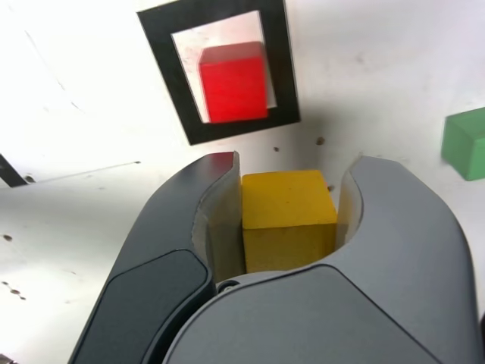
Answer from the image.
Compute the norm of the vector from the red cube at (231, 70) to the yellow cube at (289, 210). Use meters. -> around 0.101 m
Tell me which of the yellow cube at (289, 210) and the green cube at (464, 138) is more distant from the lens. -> the green cube
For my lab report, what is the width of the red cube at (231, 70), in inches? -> around 1.6 in
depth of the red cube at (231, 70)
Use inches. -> around 7.1 in
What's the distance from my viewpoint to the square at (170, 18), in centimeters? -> around 19.9 cm
